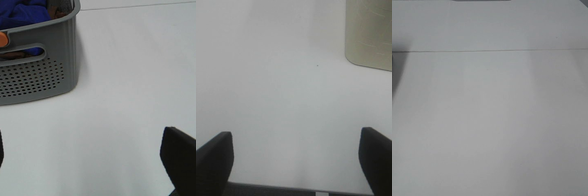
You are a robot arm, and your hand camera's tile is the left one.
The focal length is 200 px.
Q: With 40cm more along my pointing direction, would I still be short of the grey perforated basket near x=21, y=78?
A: No
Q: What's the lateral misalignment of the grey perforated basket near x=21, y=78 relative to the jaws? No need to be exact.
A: From here, 0.11m left.
